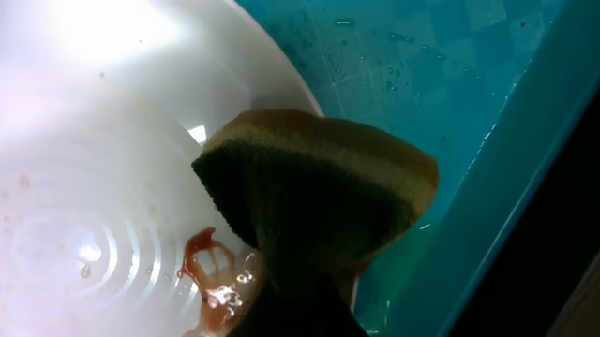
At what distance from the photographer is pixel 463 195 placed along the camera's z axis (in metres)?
0.109

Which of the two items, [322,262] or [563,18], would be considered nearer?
[322,262]

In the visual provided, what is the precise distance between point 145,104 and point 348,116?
0.065m

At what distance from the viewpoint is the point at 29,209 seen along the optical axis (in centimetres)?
9.7

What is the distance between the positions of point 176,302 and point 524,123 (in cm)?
13.3

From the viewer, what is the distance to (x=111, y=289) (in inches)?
4.09

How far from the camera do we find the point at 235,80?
91mm

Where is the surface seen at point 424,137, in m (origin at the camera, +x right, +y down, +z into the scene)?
(0.044, -0.011, 0.106)

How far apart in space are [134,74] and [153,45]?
0.011 m

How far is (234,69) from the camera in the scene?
90 millimetres

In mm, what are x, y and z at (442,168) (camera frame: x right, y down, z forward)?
(52, 0, 108)

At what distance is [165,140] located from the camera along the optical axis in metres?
0.096

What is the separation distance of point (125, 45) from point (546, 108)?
13.2cm

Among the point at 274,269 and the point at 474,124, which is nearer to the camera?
the point at 274,269

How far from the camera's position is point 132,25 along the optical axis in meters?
0.087

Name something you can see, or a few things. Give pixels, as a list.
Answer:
- sponge (319, 196)

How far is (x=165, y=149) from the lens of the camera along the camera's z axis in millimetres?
96
